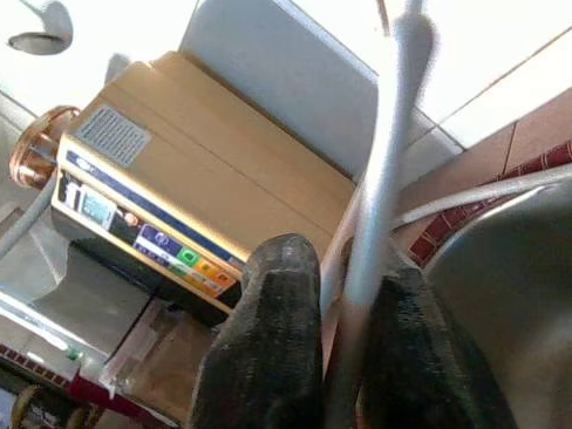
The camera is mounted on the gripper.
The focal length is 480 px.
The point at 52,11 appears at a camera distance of 54.8 centimetres.
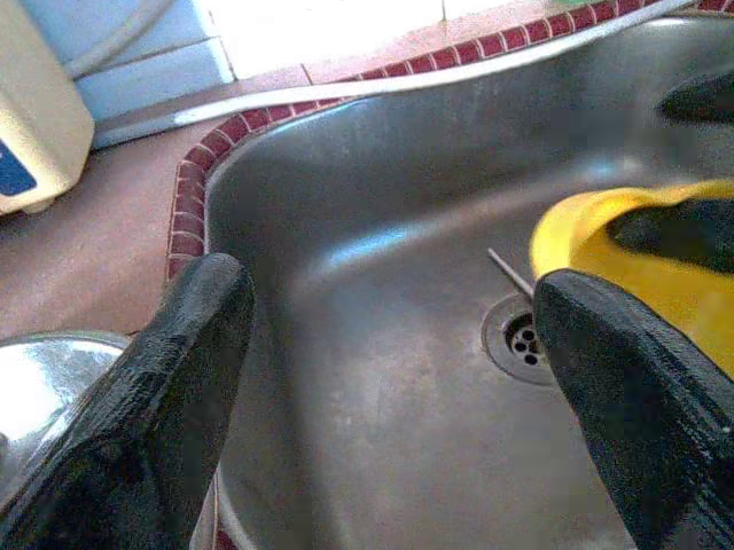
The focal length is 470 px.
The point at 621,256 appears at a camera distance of 17.9 centimetres.
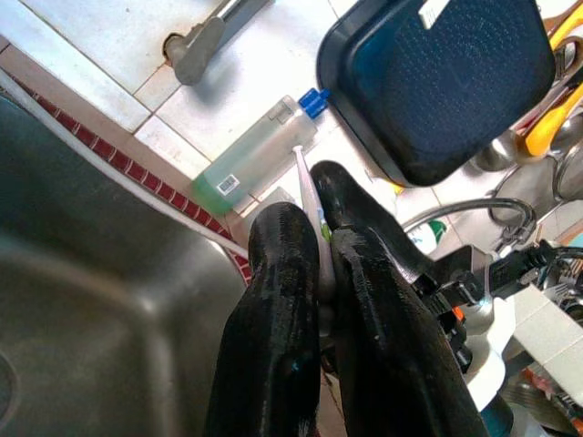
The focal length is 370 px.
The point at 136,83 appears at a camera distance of 39.9 centimetres.
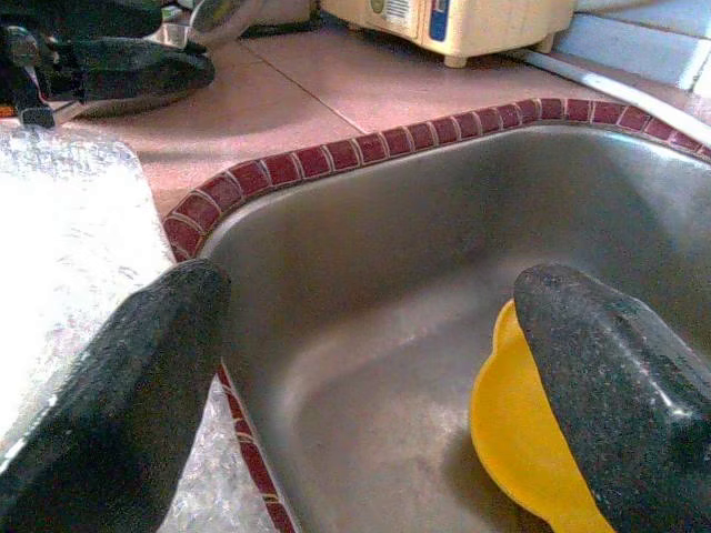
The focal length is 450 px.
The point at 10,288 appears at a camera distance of 13.0 centimetres.
